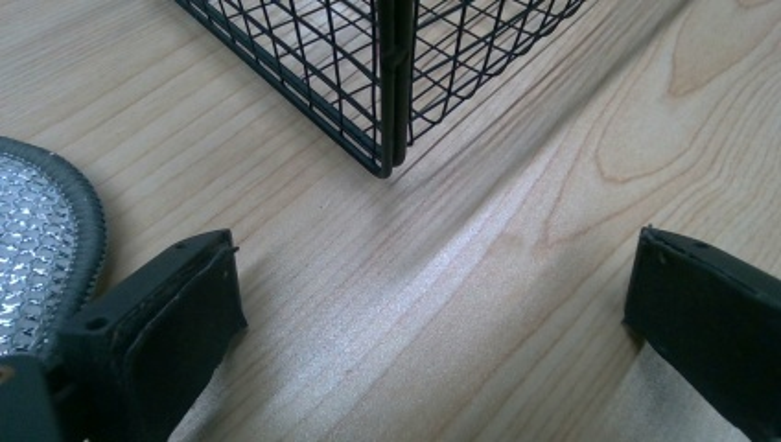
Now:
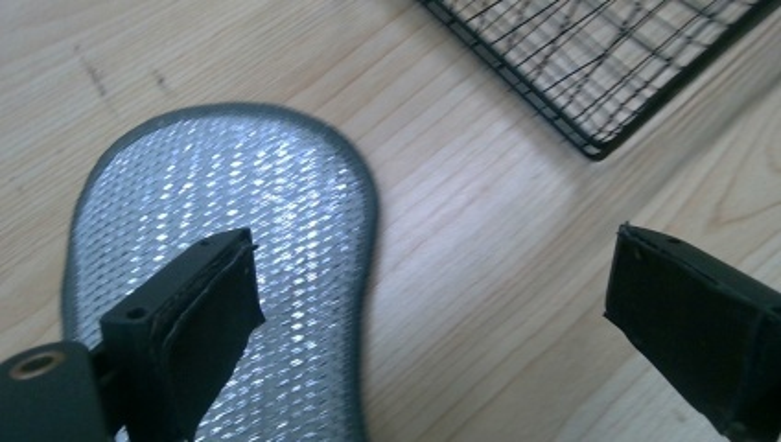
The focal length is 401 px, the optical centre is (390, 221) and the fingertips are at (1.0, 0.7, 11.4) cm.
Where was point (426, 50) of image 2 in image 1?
[215, 74]
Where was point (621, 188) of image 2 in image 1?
[432, 210]
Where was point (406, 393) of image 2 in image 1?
out of view
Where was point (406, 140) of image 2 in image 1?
[173, 173]
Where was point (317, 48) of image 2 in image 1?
[86, 77]
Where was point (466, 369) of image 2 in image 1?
out of view
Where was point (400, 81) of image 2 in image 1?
[179, 108]
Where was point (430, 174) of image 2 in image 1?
[197, 209]
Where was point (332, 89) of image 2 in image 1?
[95, 120]
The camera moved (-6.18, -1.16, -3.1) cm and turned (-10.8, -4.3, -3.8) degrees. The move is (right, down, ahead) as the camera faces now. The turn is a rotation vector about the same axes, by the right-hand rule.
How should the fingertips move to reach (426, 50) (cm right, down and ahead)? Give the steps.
Match in image 1: (215, 74)
Lens distortion: small
With the camera's turn undone = (215, 74) rotated by (10.8, 4.3, 3.8) degrees = (248, -25)
Disparity in x = 248 - 426 = -178 px
Pixels from centre = 248 - 390 = -142 px
Depth = (focal length × move right - pixels from centre × move ahead) / disparity = (401 × (-6.18) - (-142) × (-3.1)) / (-178) = (-2478.18 - 440.2) / (-178) = -2918.38 / (-178) = 16.4 cm
Right of the camera = (x - centre x) × depth / focal length = (426 - 390) × 16.4 / 401 = 1.5 cm
Down from the camera = (y - centre y) × depth / focal length = (50 - 221) × 16.4 / 401 = -7.0 cm
Offset = (right, down, depth) - fingertips = (1.5, -7.0, 16.4) - (1.0, 0.7, 11.4) = (0.5, -7.7, 5.0) cm
Is that point where the fingertips would close? no
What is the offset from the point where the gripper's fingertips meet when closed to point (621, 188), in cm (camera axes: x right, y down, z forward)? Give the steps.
Match in image 1: (432, 210)
Lens distortion: small
With the camera's turn undone = (432, 210) rotated by (10.8, 4.3, 3.8) degrees = (467, 136)
Disparity in x = 467 - 621 = -154 px
Pixels from centre = 467 - 390 = 77 px
Depth = (focal length × move right - pixels from centre × move ahead) / disparity = (401 × (-6.18) - 77 × (-3.1)) / (-154) = (-2478.18 - (-238.7)) / (-154) = -2239.48 / (-154) = 14.5 cm
Right of the camera = (x - centre x) × depth / focal length = (621 - 390) × 14.5 / 401 = 8.4 cm
Down from the camera = (y - centre y) × depth / focal length = (188 - 221) × 14.5 / 401 = -1.2 cm
Offset = (right, down, depth) - fingertips = (8.4, -1.2, 14.5) - (1.0, 0.7, 11.4) = (7.4, -1.9, 3.1) cm
Is that point where the fingertips would close? no
